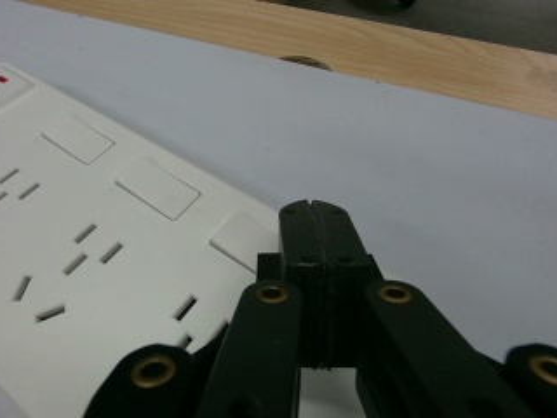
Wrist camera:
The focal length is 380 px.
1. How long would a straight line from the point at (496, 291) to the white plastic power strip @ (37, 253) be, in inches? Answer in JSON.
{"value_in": 6.0}
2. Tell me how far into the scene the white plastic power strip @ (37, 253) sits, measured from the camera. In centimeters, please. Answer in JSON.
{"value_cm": 11.7}
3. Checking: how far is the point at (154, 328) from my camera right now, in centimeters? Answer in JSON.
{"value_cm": 10.2}
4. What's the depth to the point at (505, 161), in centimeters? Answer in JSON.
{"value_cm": 16.8}
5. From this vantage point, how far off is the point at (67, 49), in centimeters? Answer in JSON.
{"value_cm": 22.7}
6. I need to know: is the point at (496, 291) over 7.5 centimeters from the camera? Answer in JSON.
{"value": true}
